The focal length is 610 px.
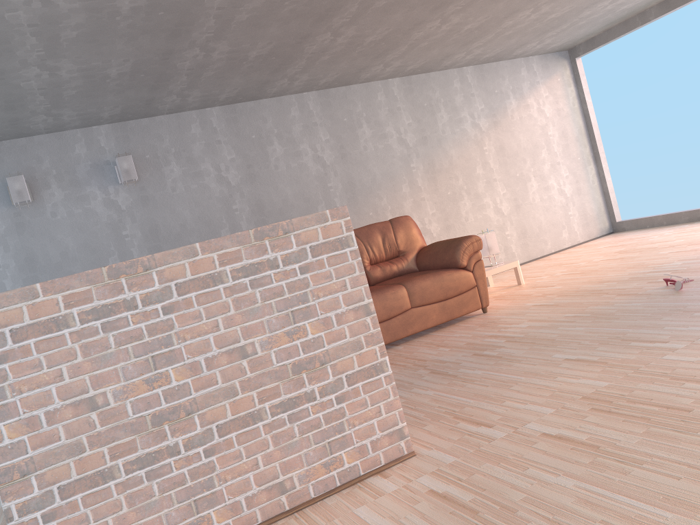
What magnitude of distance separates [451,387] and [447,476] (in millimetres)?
1076

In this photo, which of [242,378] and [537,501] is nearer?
[537,501]

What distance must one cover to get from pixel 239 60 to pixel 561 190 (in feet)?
15.3

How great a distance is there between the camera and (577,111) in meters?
7.95

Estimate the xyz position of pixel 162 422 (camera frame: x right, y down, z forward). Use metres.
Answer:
(-0.64, 0.55, 2.09)

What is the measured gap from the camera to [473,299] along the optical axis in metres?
4.96

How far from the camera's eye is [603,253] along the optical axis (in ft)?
21.4

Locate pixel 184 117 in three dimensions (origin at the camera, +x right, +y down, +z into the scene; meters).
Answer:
(-1.58, -1.39, 5.83)

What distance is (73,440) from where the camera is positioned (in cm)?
197

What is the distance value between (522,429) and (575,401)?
1.04 feet

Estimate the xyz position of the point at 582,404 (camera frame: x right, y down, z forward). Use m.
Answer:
(0.97, 0.59, 2.54)

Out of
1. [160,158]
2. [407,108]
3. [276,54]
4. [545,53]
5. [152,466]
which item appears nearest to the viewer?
[152,466]

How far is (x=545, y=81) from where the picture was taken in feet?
25.4

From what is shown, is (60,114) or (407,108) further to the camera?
(407,108)

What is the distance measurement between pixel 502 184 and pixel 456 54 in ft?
5.55

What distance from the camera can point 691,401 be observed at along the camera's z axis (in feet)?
7.47

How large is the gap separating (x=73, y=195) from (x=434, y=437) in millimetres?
4155

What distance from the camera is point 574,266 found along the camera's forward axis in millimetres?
6188

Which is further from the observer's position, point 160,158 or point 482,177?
point 482,177

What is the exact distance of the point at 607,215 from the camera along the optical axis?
8.05 m

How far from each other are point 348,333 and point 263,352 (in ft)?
1.15

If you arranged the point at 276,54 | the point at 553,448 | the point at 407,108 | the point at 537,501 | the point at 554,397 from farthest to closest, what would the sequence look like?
1. the point at 407,108
2. the point at 276,54
3. the point at 554,397
4. the point at 553,448
5. the point at 537,501

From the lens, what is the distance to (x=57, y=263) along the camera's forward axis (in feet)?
17.3
